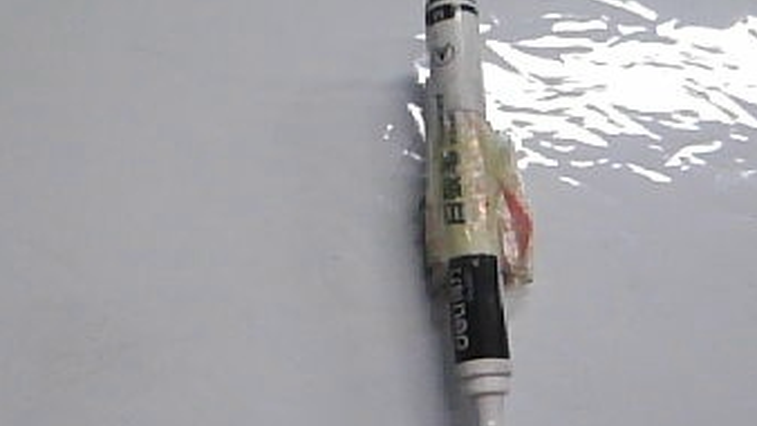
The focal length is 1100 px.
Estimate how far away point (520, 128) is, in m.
0.324
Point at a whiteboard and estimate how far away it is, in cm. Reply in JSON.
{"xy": [66, 337], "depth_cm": 30.1}
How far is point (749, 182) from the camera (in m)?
0.320
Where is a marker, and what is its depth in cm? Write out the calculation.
Position in the image: (464, 214)
Endpoints: (428, 232), (500, 232)
Span in the image = 500 - 428 = 72 px
Physical span: about 1.9 cm
Distance = focal length * physical span / span in the image = 1100 * 1.9 / 72 = 29.0 cm
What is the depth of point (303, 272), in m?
0.309
